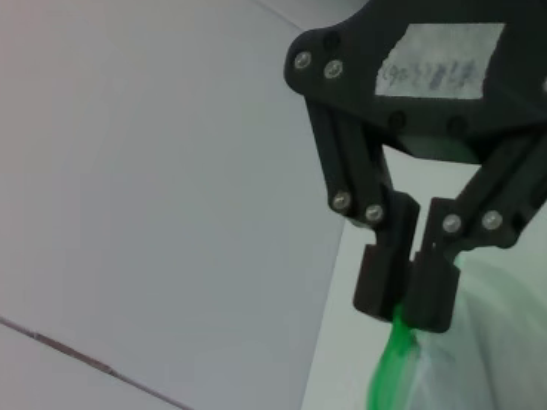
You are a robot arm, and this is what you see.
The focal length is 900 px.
- the spot at (512, 128) or the spot at (189, 138) in front: The spot at (512, 128)
- direct distance the spot at (37, 357)–the spot at (190, 73): 10.5 inches
- the spot at (92, 85) distance from lens: 24.4 inches
- depth reading for the spot at (37, 357): 19.3 inches
- real distance the spot at (512, 128) to the spot at (92, 85): 18.3 inches
- measured depth of the spot at (331, 277): 25.1 inches
- estimated depth of the spot at (190, 73): 26.7 inches
